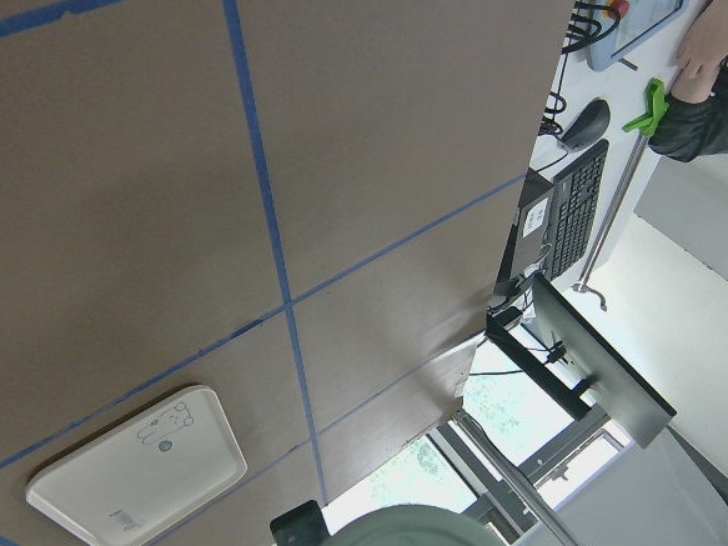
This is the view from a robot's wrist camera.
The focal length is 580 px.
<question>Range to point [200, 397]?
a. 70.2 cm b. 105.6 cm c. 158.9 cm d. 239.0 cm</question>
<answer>a</answer>
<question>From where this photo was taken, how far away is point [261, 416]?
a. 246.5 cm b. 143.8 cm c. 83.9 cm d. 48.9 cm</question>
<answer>c</answer>
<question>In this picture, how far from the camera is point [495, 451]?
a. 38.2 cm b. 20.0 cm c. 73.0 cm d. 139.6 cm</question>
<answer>d</answer>
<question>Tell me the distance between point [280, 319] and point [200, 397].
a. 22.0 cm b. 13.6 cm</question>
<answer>b</answer>
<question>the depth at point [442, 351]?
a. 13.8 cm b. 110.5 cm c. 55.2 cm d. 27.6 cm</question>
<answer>b</answer>
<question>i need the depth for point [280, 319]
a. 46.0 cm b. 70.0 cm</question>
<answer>b</answer>
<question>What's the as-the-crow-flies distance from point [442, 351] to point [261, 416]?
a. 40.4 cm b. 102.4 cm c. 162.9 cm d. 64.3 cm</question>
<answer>a</answer>
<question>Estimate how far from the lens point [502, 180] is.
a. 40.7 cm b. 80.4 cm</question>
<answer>b</answer>
